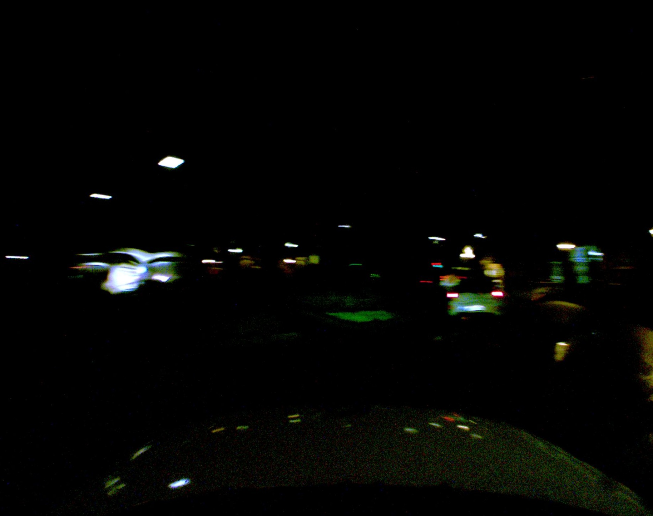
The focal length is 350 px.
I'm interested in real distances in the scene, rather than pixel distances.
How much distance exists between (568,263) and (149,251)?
31.6 meters

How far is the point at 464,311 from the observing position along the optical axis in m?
10.7

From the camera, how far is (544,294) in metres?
23.2

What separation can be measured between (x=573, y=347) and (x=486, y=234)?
3397cm

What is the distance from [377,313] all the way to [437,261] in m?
31.3

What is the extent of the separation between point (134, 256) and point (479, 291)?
64.6 ft

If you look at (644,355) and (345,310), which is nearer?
(644,355)

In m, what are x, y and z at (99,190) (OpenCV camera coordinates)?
(-6.14, -1.78, 9.66)

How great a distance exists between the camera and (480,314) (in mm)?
10420

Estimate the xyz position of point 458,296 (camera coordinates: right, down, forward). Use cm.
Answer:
(423, 122, 1093)

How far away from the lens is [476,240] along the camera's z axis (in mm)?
39168

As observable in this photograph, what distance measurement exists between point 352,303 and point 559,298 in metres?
15.7

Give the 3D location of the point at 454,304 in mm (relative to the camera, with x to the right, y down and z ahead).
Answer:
(4135, 1493, 10988)

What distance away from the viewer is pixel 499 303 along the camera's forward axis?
10245mm

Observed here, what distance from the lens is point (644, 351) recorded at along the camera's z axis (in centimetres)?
670

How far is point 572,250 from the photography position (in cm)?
2760

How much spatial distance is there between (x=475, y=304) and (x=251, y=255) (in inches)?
2121

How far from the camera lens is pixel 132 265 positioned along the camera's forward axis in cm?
2123

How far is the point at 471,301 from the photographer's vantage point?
10.6 metres
